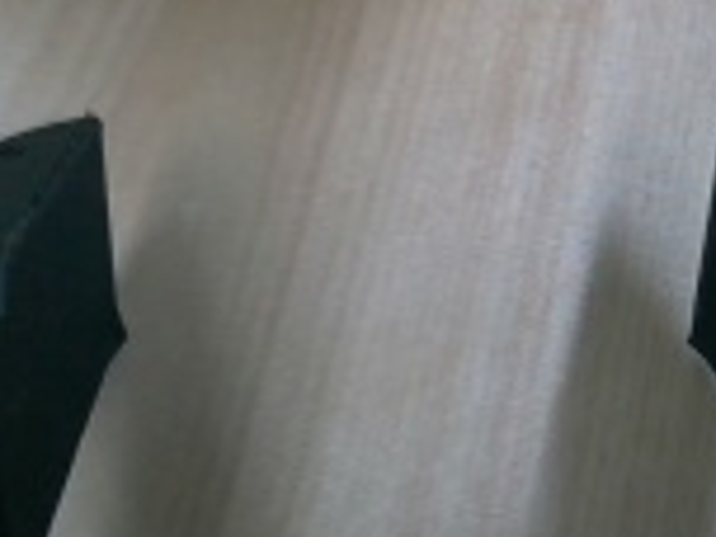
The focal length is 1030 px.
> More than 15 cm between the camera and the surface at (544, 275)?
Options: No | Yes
No
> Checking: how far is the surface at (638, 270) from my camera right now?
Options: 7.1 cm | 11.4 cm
11.4 cm
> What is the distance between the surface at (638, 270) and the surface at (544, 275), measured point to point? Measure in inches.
0.4 in
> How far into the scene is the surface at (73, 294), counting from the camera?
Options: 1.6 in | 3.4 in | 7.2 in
3.4 in
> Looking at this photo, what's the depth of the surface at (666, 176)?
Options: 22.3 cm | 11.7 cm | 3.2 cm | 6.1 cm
11.7 cm
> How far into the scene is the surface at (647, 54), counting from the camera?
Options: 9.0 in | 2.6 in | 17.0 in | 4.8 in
4.8 in
